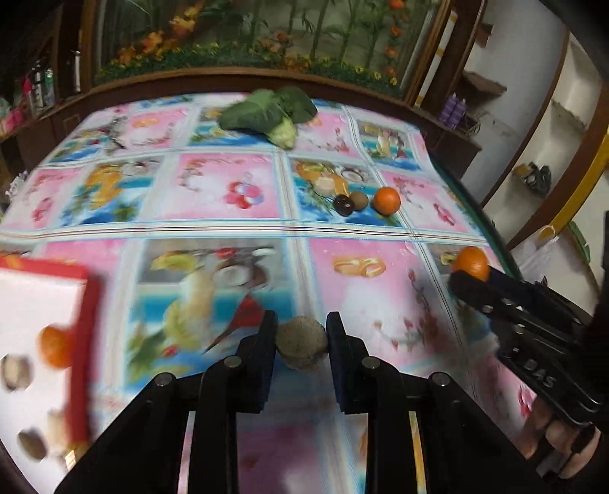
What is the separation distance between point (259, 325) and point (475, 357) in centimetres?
19.9

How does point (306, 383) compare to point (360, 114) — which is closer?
point (306, 383)

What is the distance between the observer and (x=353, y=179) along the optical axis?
0.28 meters

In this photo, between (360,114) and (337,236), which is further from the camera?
(360,114)

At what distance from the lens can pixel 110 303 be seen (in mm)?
126

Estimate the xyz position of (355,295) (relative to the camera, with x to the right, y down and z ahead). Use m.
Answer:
(0.041, 0.030, 0.177)

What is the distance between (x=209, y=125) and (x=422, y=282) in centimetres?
35.6

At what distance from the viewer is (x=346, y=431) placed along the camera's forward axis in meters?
0.12

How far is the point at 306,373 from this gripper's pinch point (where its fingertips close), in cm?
3.8

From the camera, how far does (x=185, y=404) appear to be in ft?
0.21

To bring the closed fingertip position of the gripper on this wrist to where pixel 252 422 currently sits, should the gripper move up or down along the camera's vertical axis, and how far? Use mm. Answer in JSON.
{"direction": "down", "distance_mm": 61}

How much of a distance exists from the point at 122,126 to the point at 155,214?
26.6 cm

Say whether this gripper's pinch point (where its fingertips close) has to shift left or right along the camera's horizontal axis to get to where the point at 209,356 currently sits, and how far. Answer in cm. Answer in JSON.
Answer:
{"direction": "left", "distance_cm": 5.7}

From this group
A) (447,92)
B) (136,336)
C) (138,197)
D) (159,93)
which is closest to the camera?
(136,336)

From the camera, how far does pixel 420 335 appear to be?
6.57 inches

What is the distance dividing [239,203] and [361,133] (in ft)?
0.94

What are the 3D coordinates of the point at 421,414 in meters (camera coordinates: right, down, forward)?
(0.043, 0.056, 0.062)

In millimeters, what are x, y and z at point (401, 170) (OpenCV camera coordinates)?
(163, -142, 341)

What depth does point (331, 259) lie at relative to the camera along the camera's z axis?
7.64 inches

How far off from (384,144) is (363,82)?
0.87 m

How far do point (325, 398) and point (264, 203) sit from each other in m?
0.17

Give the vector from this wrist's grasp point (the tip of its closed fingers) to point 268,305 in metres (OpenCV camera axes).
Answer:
(-0.022, -0.002, 0.027)

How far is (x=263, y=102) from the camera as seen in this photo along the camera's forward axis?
27.0 centimetres

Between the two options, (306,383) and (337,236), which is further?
(337,236)

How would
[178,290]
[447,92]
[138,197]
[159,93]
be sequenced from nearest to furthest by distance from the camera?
[178,290] → [138,197] → [159,93] → [447,92]

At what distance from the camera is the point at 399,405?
56 millimetres

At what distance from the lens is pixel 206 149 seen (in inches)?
10.26
